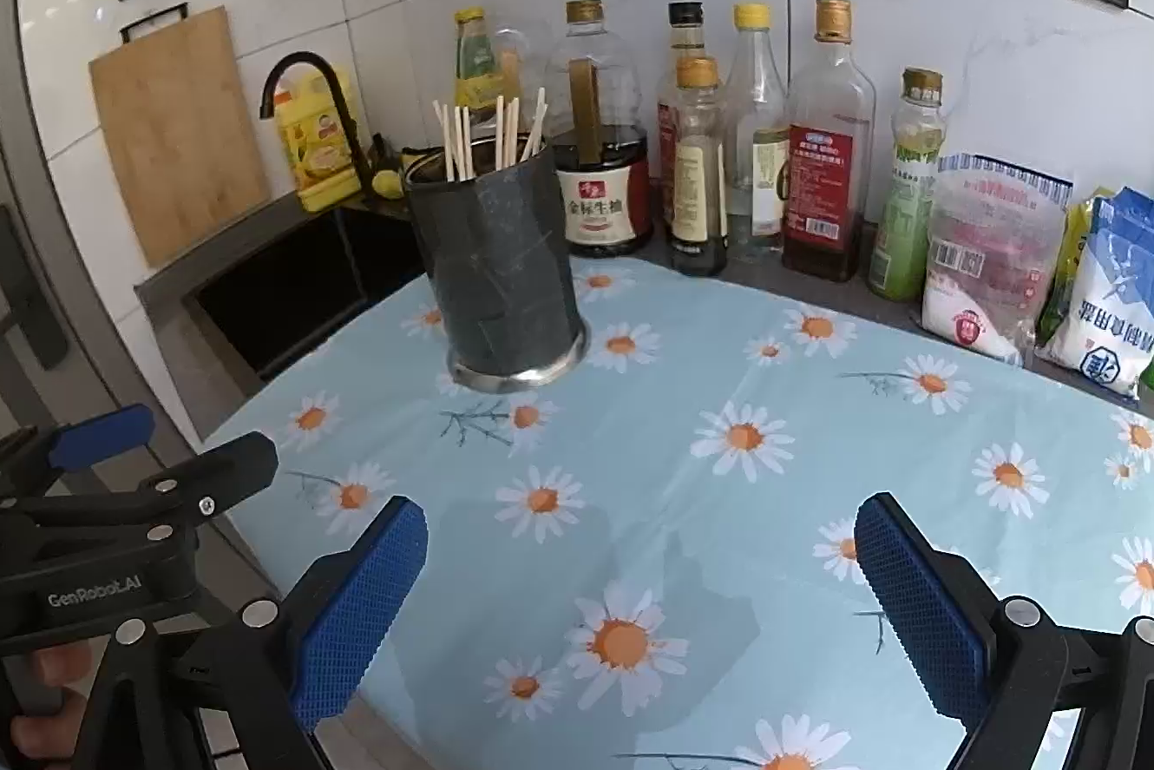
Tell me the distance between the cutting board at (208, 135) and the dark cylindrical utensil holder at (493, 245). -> 27.9 inches
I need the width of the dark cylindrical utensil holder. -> 3.9 inches
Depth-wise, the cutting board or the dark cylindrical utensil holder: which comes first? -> The dark cylindrical utensil holder
